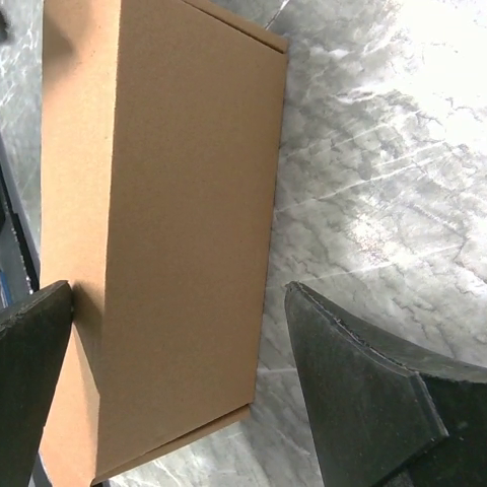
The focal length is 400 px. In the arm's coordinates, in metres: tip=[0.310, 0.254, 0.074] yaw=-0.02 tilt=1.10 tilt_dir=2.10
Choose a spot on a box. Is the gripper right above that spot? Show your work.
Box: pixel (163, 90)
Where the gripper would land: (179, 290)
Offset right in the picture ~ 0.008 m, after correcting for the viewing angle (in raw pixels, the point is left of the landing spot)
Offset up in the picture ~ 0.069 m
Picture right, in the arm's axes = (cos(yaw), sin(yaw)) = (cos(-0.02), sin(-0.02)) = (1.000, -0.020)
Picture up, in the arm's axes = (-sin(yaw), cos(yaw)) = (0.020, 1.000)
Move = offset right * picture right + offset up * picture up = 0.008 * (1.000, -0.020) + 0.069 * (0.020, 1.000) = (0.009, 0.069) m
New position = tip + move = (0.310, 0.254) + (0.009, 0.069) = (0.319, 0.323) m
Length of the move = sqrt(0.009**2 + 0.069**2) = 0.070 m
Lined up (within 0.02 m)? 0.070 >= 0.02, so no
